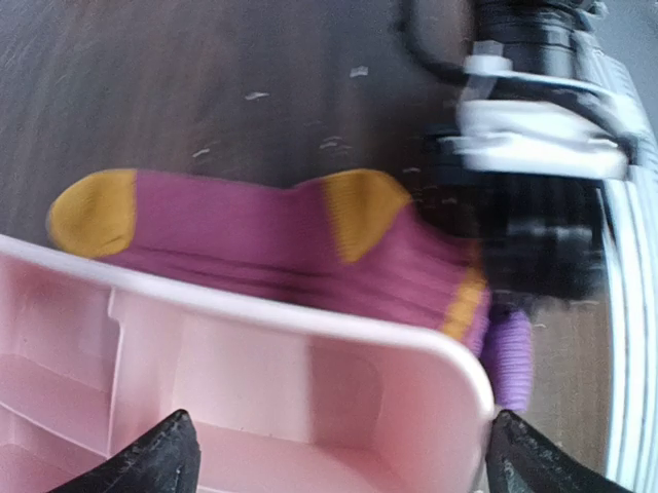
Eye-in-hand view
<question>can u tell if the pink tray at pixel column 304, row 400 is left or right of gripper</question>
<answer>Left, no doubt.</answer>
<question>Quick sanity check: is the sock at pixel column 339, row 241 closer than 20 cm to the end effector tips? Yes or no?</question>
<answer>Yes</answer>
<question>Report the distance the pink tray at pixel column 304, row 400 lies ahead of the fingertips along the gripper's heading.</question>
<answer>About 5.4 cm, forward only.</answer>
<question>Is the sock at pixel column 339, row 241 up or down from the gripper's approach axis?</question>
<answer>In the gripper frame, the vertical direction toward the sock at pixel column 339, row 241 is up.</answer>
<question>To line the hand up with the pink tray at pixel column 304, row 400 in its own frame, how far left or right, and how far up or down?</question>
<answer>Move 1.8 cm to the left and 4.3 cm down.</answer>
